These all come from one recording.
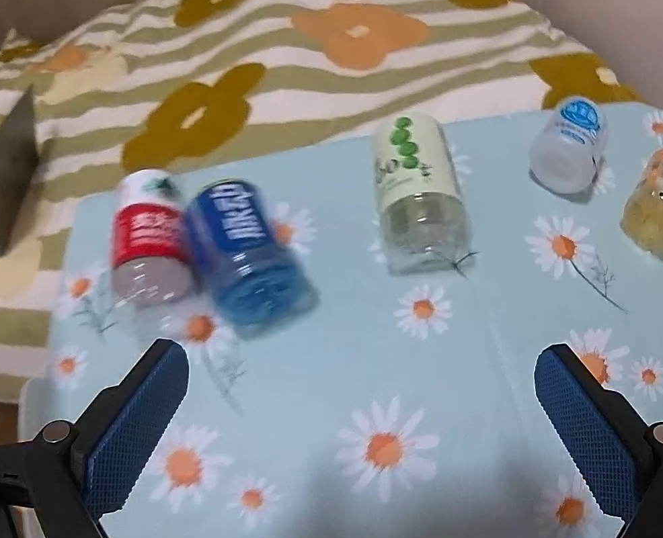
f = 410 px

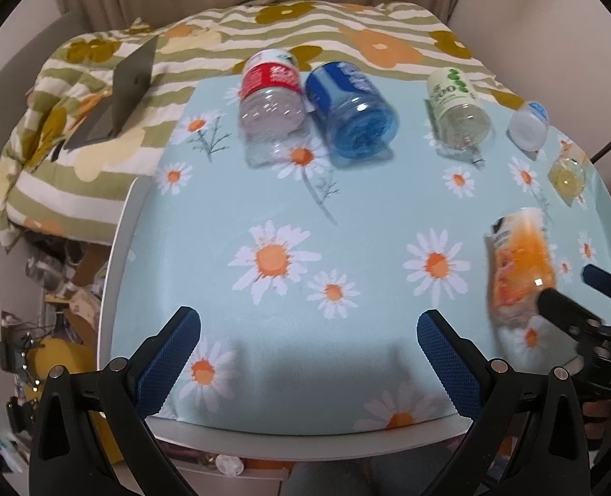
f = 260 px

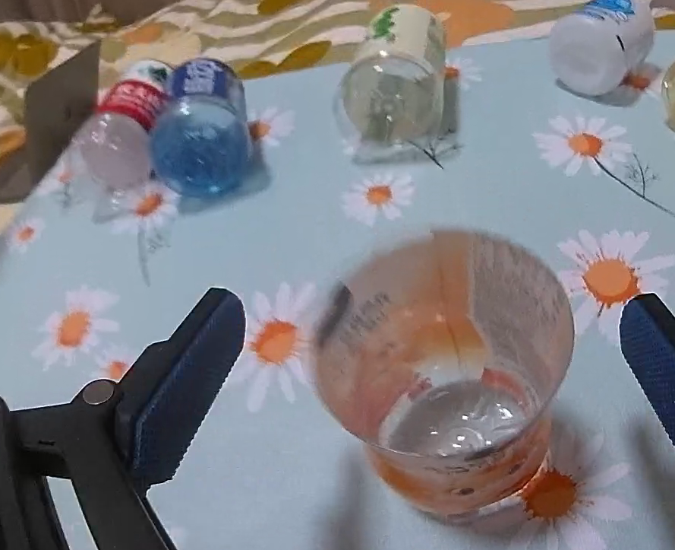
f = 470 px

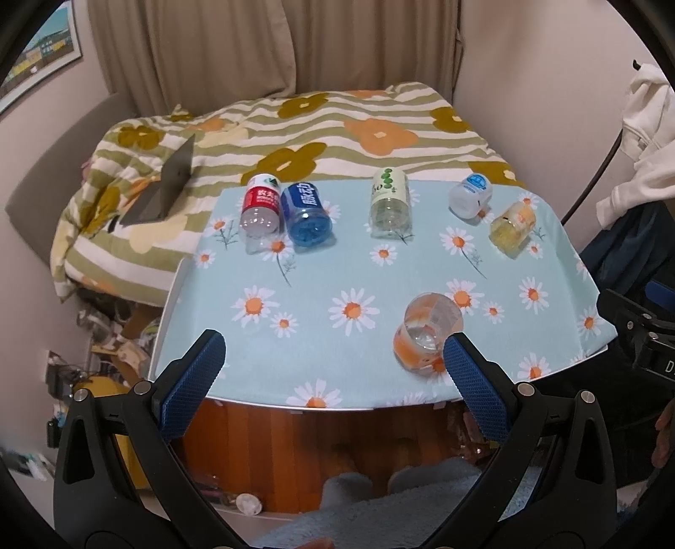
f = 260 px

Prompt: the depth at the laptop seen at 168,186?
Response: 27.6 in

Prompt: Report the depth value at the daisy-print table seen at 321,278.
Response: 14.2 in

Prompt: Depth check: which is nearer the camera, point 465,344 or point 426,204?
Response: point 465,344

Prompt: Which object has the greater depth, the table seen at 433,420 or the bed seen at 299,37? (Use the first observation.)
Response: the bed

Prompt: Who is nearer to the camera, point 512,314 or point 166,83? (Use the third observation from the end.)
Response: point 512,314

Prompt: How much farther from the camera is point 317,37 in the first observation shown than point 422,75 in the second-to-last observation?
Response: 20.1 in

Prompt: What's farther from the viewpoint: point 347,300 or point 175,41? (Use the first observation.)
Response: point 175,41

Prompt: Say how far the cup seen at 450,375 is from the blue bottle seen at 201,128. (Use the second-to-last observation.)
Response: 7.6 in

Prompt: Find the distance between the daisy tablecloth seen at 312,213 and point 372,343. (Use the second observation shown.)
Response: 4.4 in

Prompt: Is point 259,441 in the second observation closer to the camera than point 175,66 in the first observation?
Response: yes

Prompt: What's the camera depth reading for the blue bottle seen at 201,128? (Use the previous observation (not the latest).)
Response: 10.2 in

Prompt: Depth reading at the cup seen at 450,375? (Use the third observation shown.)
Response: 7.1 in

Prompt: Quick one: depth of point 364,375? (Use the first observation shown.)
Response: 10.5 in

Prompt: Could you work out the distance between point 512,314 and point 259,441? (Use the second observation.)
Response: 8.2 in

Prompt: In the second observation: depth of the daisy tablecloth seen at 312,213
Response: 8.2 in

